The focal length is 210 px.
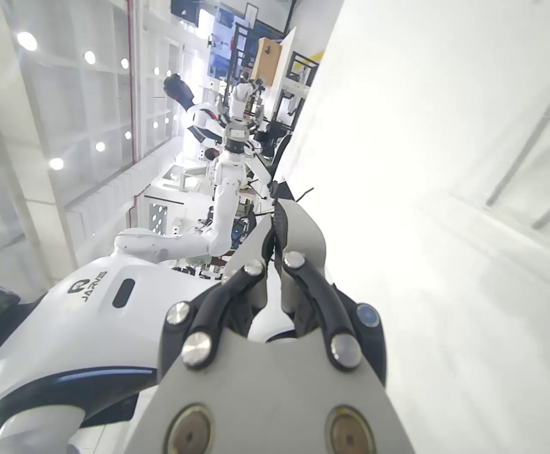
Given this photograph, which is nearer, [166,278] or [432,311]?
[432,311]

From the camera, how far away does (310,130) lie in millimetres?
577

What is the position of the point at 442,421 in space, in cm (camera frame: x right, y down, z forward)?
(13.8, 17.4, 16.3)

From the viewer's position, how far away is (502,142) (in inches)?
6.64

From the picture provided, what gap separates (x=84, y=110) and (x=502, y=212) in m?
5.172

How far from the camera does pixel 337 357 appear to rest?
53mm

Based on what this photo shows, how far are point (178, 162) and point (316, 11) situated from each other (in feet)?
14.572

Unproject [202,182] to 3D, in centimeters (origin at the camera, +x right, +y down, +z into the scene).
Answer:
(-205.7, -92.1, 524.8)

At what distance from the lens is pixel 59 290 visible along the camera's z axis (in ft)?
1.211

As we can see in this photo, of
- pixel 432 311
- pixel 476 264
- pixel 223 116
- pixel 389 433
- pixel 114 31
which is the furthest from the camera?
pixel 114 31

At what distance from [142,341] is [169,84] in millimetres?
1890

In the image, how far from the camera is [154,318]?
373 mm

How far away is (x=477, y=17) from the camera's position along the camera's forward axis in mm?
206

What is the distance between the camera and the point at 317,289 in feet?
0.241

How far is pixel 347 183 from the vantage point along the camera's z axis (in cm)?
36.0

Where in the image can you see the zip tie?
(306, 192)

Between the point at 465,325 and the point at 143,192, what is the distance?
609.2cm

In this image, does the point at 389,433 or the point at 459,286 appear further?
the point at 459,286
